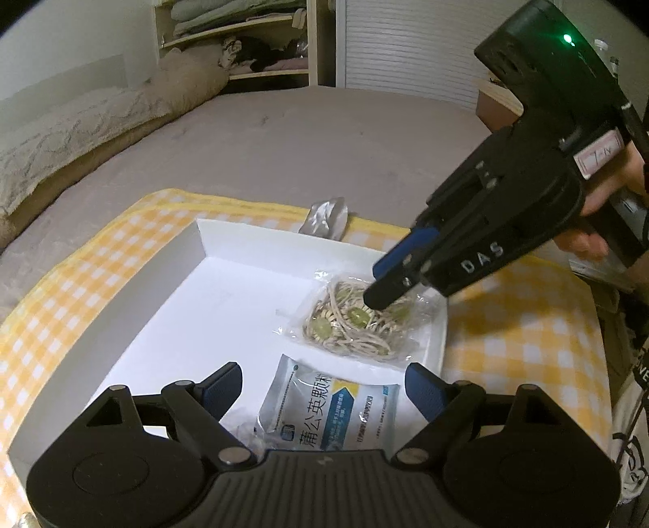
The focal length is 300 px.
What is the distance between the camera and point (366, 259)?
262mm

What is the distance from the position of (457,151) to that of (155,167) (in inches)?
26.88

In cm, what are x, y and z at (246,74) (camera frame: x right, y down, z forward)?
(-34.2, -97.8, 104.3)

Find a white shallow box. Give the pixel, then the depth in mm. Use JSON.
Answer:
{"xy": [170, 293], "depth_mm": 290}

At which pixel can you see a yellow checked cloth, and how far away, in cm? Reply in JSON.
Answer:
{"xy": [518, 325], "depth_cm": 25.2}

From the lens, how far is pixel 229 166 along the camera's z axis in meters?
0.528

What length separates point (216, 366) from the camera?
0.763ft

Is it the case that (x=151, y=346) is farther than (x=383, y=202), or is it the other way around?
(x=383, y=202)

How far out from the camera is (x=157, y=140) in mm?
713

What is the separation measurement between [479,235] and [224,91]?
1.451 meters

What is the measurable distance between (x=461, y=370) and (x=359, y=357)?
0.287ft

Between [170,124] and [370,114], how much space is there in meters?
0.682

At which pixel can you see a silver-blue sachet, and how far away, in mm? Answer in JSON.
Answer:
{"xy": [324, 410], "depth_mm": 192}

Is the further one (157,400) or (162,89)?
(162,89)

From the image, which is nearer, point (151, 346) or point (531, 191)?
point (531, 191)

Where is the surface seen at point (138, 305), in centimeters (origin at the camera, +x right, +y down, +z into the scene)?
(-17.9, 0.9, 25.3)

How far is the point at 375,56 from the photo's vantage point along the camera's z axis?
907mm

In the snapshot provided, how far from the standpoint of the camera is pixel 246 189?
1.495 feet

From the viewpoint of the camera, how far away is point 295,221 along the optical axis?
38.2 cm

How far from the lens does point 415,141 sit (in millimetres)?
603
